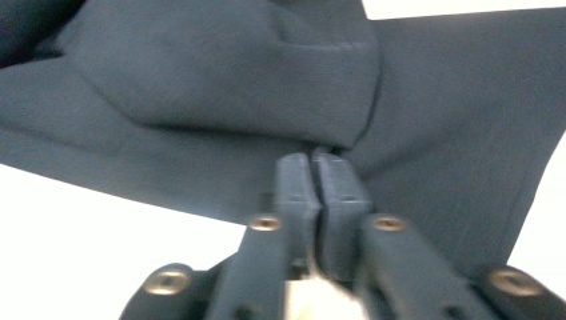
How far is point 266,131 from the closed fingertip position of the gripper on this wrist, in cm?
2.9

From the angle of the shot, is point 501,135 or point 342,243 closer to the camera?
point 342,243

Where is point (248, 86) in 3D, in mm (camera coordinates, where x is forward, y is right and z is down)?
(122, -14, -31)

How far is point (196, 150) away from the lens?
0.131 meters

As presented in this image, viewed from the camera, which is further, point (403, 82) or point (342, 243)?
point (403, 82)

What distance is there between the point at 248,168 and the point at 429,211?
0.079 m

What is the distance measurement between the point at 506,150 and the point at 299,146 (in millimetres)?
93

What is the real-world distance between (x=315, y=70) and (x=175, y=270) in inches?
3.99

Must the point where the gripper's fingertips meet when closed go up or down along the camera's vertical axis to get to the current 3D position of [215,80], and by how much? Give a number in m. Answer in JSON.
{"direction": "up", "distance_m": 0.041}

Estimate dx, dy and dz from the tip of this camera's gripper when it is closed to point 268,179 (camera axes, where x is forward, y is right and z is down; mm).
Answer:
(13, -16, 1)

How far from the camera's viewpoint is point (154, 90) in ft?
0.397

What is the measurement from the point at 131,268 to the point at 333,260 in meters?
0.083

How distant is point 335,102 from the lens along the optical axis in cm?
12.9

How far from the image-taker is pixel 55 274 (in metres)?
0.126

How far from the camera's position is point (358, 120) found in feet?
0.421

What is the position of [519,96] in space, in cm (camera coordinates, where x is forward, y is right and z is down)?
(13.8, 11.4, -3.1)

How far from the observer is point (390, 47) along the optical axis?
0.153 m

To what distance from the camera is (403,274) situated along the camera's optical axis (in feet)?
0.180

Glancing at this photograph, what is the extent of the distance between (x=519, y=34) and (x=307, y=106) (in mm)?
122

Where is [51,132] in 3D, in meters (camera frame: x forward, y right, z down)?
(0.134, -0.108, -0.013)

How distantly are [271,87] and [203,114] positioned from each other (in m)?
0.031

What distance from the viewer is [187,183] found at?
126 mm

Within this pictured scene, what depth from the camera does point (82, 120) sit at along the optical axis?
0.134 m

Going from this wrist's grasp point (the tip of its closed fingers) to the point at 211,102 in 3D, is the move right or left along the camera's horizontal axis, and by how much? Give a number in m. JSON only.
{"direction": "left", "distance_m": 0.039}
